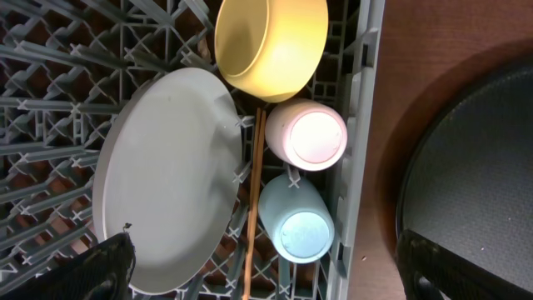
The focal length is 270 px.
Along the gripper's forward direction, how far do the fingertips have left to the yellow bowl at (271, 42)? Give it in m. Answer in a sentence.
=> The remaining forward travel before the fingers are even with the yellow bowl at (271, 42) is 0.151 m.
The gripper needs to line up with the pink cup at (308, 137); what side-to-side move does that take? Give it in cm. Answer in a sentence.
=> Compared with the fingertips, the pink cup at (308, 137) sits off to the side by 3.6 cm to the right.
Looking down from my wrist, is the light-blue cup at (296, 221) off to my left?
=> Nope
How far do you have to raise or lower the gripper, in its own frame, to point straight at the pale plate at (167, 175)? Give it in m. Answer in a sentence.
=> In the gripper frame, the vertical correction needed to align with the pale plate at (167, 175) is 0.050 m down.
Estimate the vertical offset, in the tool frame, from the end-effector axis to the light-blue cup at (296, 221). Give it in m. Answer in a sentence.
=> The TCP, moving up or down in the tool frame to center on the light-blue cup at (296, 221), needs to go 0.089 m down.
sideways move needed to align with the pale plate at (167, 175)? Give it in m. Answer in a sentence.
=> Measured sideways from the fingers, the position of the pale plate at (167, 175) is 0.085 m to the left.
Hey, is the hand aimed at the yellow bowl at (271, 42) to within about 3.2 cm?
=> Nope
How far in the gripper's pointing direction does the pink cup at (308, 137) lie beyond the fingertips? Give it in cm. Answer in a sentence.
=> The forward offset of the pink cup at (308, 137) from the gripper's fingertips along the gripper's axis is 14.1 cm.
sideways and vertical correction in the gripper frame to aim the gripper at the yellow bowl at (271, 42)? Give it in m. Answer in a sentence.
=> To line the gripper up with the yellow bowl at (271, 42) in its own frame, it should move 0.003 m to the right and 0.056 m up.
